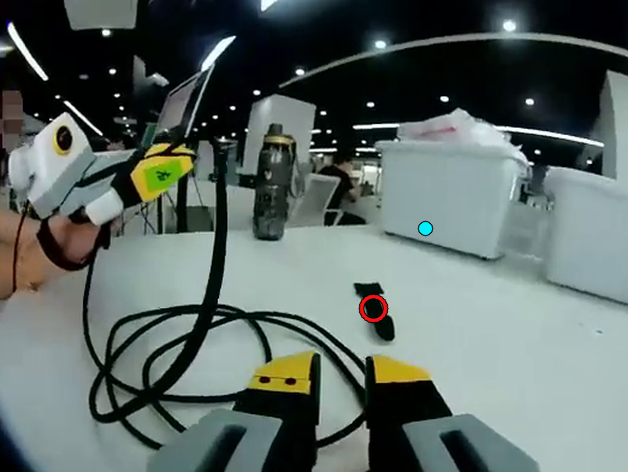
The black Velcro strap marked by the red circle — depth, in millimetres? 266 mm
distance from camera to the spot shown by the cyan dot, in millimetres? 641 mm
